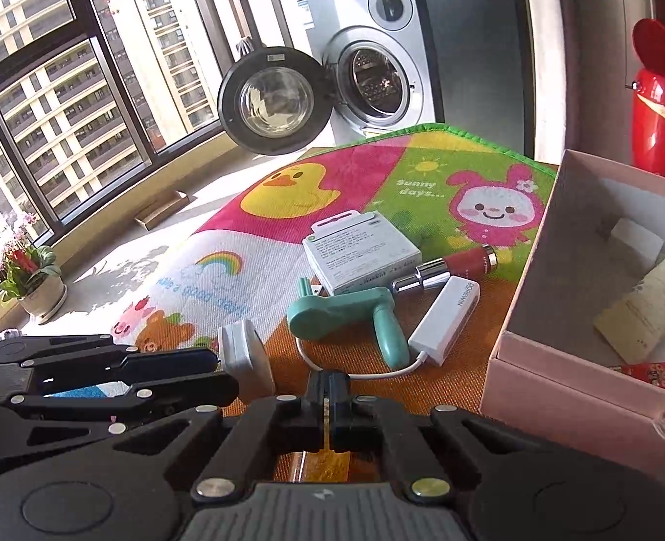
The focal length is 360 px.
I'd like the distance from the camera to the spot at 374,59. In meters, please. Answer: around 1.32 metres
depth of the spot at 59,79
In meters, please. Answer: around 1.44 metres
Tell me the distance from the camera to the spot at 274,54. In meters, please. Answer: around 1.33 metres
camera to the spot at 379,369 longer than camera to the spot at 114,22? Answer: nope
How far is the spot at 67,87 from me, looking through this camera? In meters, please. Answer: around 1.49 metres
